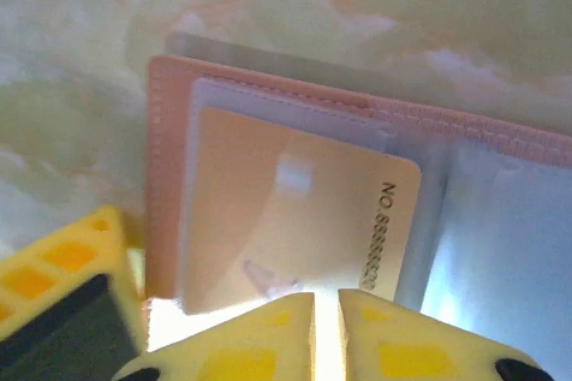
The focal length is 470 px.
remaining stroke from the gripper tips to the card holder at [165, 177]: 0.04 metres
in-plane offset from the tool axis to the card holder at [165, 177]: Left 0.04 metres, then up 0.01 metres
